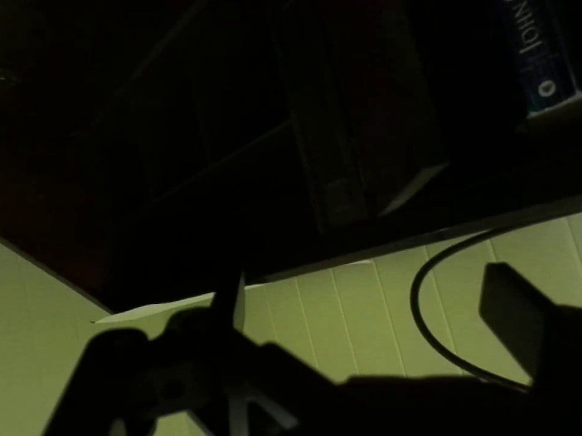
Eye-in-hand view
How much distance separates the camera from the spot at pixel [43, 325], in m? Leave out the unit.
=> 0.920
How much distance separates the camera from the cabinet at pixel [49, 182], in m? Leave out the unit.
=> 0.562
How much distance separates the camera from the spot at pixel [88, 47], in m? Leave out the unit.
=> 0.416
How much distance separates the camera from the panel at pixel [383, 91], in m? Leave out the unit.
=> 0.290
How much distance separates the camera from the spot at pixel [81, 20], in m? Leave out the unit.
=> 0.377
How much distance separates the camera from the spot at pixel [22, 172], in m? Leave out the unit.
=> 0.545
